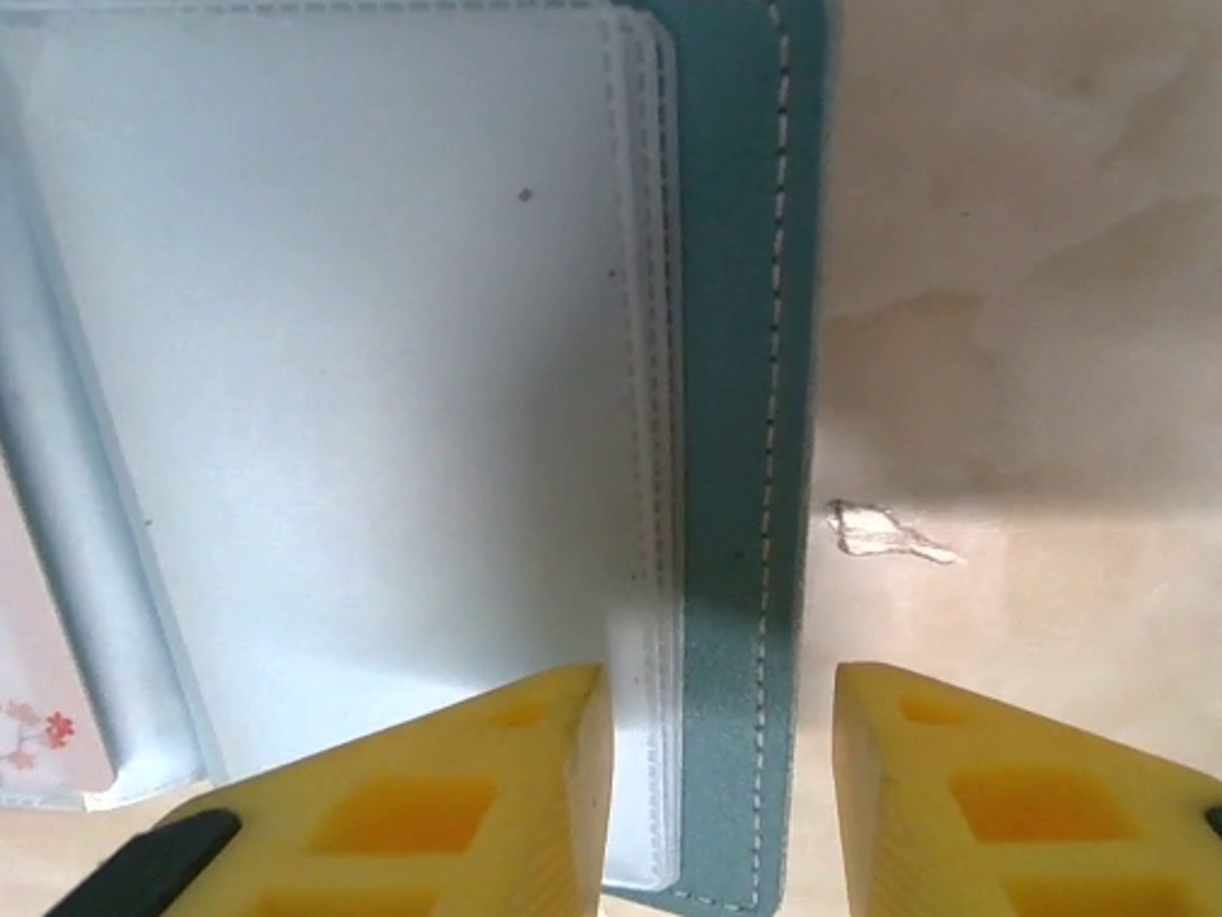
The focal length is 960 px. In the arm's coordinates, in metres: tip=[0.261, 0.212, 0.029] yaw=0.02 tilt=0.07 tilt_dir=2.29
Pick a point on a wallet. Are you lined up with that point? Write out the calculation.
Wallet: pixel (383, 267)
Where the gripper would land: (725, 702)
Offset right in the image ≈ -0.028 m
Offset up in the image ≈ 0.045 m
Image right, in the arm's axes = (cos(yaw), sin(yaw)) = (cos(0.02), sin(0.02)) = (1.000, 0.020)
Image up, in the arm's axes = (-sin(yaw), cos(yaw)) = (-0.020, 1.000)
Move = offset right · image right + offset up · image up = -0.028 · (1.000, 0.020) + 0.045 · (-0.020, 1.000) = (-0.029, 0.044) m
New position = tip + move = (0.261, 0.212) + (-0.029, 0.044) = (0.232, 0.256) m
Length of the move = √((-0.029)² + 0.044²) = 0.053 m
Lined up (within 0.02 m)? 0.053 ≥ 0.02, so no
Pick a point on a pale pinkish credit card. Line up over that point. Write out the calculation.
Pale pinkish credit card: pixel (22, 736)
Where the gripper would land: (725, 702)
Offset right in the image ≈ -0.084 m
Offset up in the image ≈ -0.016 m
Image right, in the arm's axes = (cos(yaw), sin(yaw)) = (cos(0.02), sin(0.02)) = (1.000, 0.020)
Image up, in the arm's axes = (-sin(yaw), cos(yaw)) = (-0.020, 1.000)
Move = offset right · image right + offset up · image up = -0.084 · (1.000, 0.020) + (-0.016) · (-0.020, 1.000) = (-0.084, -0.018) m
New position = tip + move = (0.261, 0.212) + (-0.084, -0.018) = (0.177, 0.194) m
Length of the move = √((-0.084)² + (-0.018)²) = 0.086 m
Lined up before moving (within 0.02 m)? 0.086 ≥ 0.02, so no
